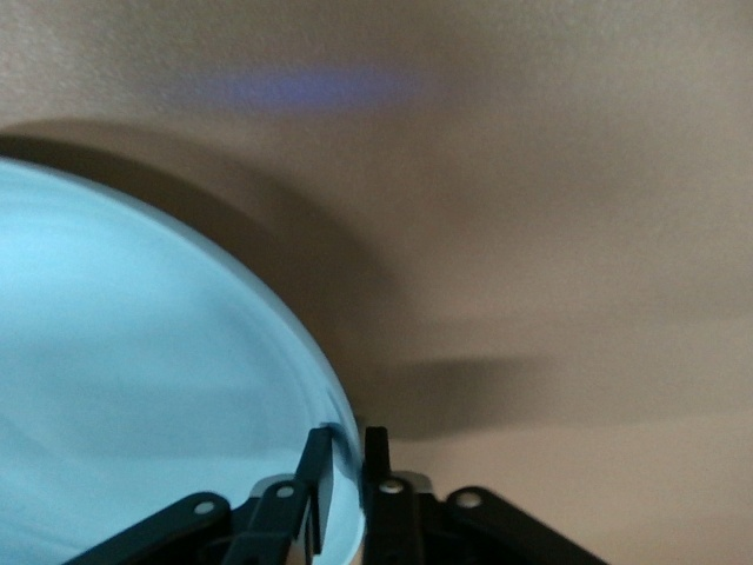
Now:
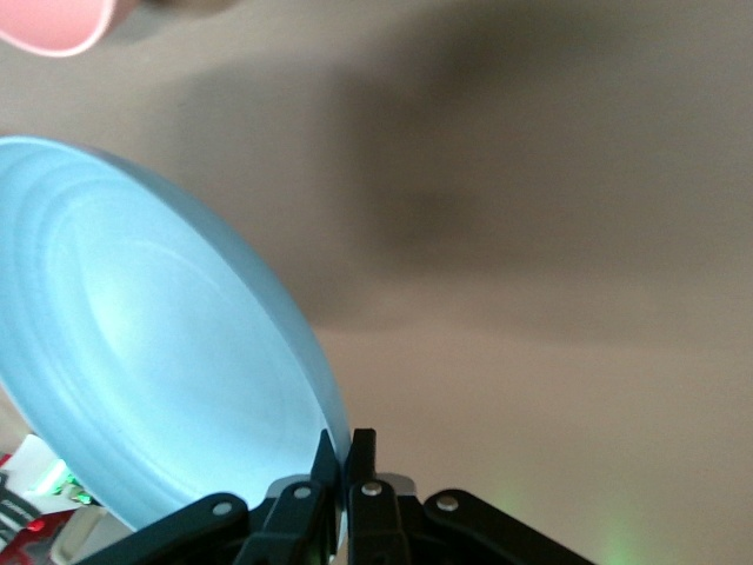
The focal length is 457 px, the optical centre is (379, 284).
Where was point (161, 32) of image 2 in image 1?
out of view
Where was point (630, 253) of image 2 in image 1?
[87, 446]
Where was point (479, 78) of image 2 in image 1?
out of view
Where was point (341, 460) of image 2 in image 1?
on the gripper
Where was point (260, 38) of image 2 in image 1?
out of view
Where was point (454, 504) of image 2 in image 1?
on the gripper
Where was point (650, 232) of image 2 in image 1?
[90, 421]
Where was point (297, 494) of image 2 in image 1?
on the gripper
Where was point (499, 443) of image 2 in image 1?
out of view
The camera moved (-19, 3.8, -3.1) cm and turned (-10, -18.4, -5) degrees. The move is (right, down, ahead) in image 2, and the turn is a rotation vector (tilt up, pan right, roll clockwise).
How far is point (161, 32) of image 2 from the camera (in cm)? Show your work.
In image 1: out of view, so can't triangulate
Depth ~ 26.2 cm
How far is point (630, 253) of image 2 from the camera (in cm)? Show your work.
In image 1: (87, 446)
Lens distortion: small
Without the rotation = (87, 446) rotated by (10, 18.4, 5) degrees = (263, 330)
Shift in x = 263 - 630 = -367 px
Pixels from centre = 263 - 379 = -116 px
Depth = (focal length * move right - pixels from centre * move ahead) / shift = (457 * (-19) - (-116) * (-3.1)) / (-367) = (-8683 - 359.6) / (-367) = -9042.6 / (-367) = 24.6 cm
